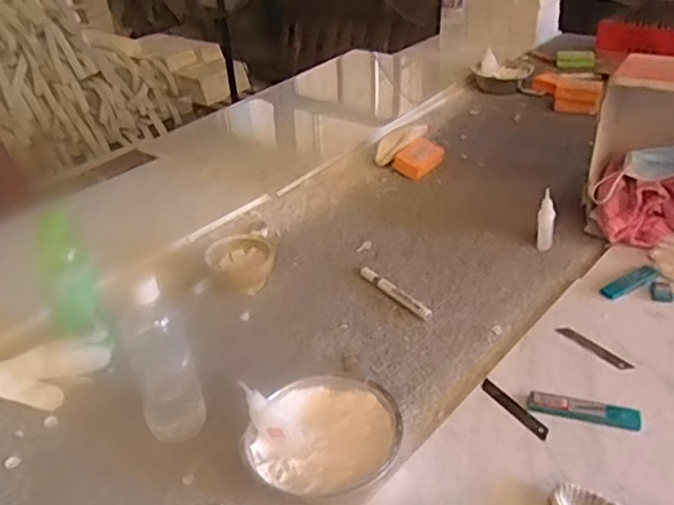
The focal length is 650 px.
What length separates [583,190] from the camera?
1006mm

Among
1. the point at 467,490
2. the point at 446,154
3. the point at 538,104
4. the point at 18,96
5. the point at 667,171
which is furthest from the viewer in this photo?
the point at 18,96

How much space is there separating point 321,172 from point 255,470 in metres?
0.695

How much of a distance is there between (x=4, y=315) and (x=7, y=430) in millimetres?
220

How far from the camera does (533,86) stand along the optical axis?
5.038 ft

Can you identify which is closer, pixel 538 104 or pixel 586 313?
pixel 586 313

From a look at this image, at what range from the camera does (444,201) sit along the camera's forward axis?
112.2 centimetres

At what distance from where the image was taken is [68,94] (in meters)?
2.607

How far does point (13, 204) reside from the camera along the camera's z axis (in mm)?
1445

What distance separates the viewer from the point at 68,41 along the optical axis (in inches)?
102.94

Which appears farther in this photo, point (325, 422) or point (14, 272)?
point (14, 272)

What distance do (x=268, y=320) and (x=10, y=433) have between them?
12.91 inches

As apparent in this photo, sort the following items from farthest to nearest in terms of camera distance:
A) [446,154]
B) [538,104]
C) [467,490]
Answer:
1. [538,104]
2. [446,154]
3. [467,490]

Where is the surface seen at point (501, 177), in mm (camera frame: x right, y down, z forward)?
(300, -138, 1179)

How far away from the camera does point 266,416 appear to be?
64.3cm

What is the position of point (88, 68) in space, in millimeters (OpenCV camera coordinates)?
(-1030, -762, 2678)

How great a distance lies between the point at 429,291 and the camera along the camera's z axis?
902mm

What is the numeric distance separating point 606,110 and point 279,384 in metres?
0.618

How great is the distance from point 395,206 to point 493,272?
0.774ft

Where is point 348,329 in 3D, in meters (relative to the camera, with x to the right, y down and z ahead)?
(0.015, 0.100, 0.838)

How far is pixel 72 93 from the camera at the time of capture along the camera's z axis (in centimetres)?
261.9

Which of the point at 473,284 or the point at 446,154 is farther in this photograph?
the point at 446,154

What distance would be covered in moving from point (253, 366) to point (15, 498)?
0.284 meters
